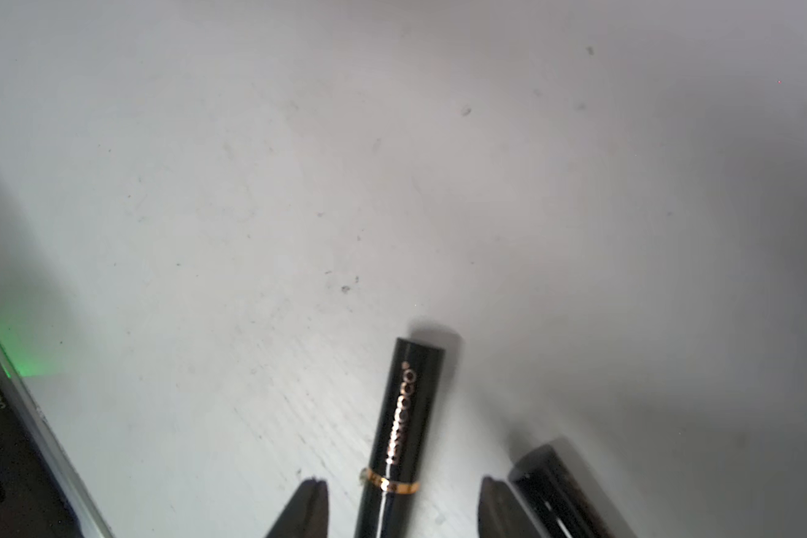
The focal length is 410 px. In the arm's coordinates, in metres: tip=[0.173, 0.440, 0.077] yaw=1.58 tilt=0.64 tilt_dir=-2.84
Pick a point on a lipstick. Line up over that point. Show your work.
Lipstick: at (393, 467)
Spot straight below the gripper: (432, 435)
Gap right in the picture: about -0.014 m
Gap up in the picture: about -0.010 m
Picture right, in the arm's axes = (cos(yaw), sin(yaw)) = (cos(1.58), sin(1.58)) = (-0.009, 1.000)
Picture up, in the arm's axes = (-sin(yaw), cos(yaw)) = (-1.000, -0.009)
Move = gap right * picture right + gap up * picture up = -0.014 * (-0.009, 1.000) + (-0.010) * (-1.000, -0.009) = (0.010, -0.014) m
Target = tip + move = (0.173, 0.440) + (0.010, -0.014) = (0.183, 0.426) m
Distance to move = sqrt(0.010^2 + (-0.014)^2) = 0.017 m
Lined up before the move (within 0.02 m)? 0.017 < 0.02, so yes
